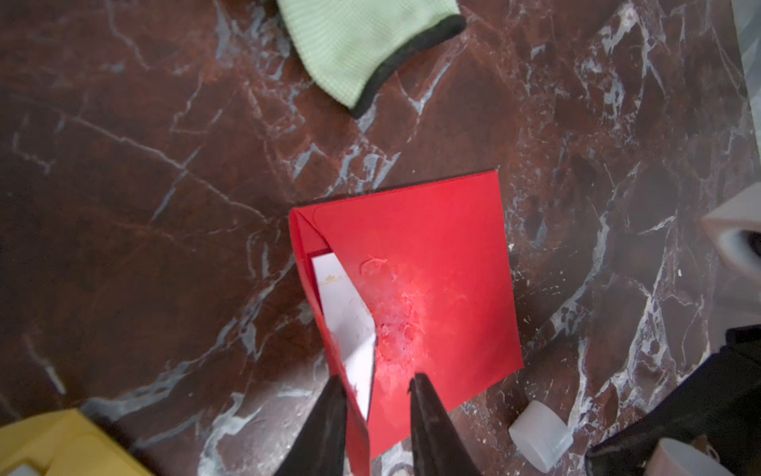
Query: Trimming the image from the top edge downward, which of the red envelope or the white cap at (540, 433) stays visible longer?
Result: the white cap
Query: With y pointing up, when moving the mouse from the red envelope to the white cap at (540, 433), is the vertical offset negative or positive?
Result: negative
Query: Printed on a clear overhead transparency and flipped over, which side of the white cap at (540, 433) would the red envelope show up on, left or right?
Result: right
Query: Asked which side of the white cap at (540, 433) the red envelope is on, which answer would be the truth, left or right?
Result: left
